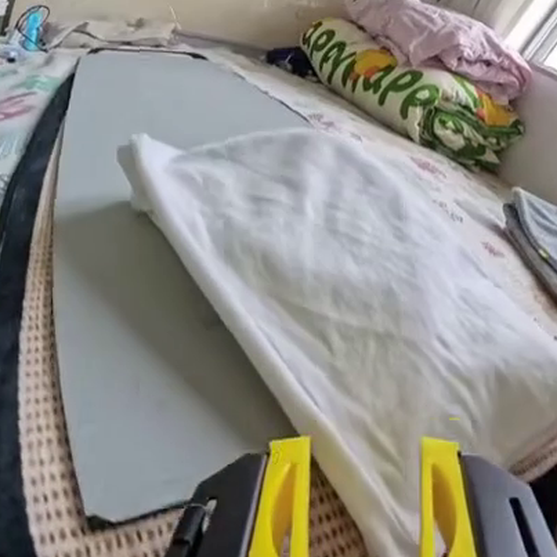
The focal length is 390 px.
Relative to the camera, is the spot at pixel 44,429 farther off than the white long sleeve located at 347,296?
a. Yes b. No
b
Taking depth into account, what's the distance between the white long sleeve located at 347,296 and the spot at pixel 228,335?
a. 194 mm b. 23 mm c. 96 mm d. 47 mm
c
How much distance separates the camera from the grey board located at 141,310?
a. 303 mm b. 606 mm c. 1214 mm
a
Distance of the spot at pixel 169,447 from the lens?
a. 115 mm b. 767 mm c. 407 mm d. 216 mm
d
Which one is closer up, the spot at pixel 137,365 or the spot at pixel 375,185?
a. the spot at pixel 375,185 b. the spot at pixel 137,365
b
